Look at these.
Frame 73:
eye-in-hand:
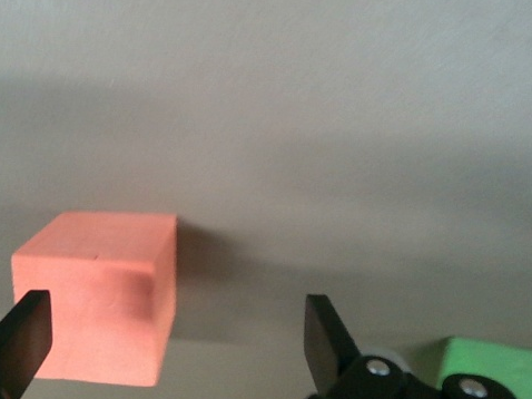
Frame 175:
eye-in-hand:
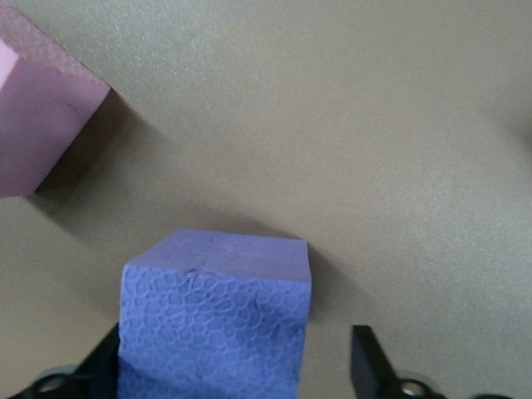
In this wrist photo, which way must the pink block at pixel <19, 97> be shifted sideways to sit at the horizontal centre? right
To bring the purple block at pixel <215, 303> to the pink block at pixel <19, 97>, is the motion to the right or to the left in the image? left
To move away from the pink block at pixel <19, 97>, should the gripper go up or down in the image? down
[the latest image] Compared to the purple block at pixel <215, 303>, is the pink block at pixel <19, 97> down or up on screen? up
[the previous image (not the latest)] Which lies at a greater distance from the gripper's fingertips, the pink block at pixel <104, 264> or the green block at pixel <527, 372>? green block
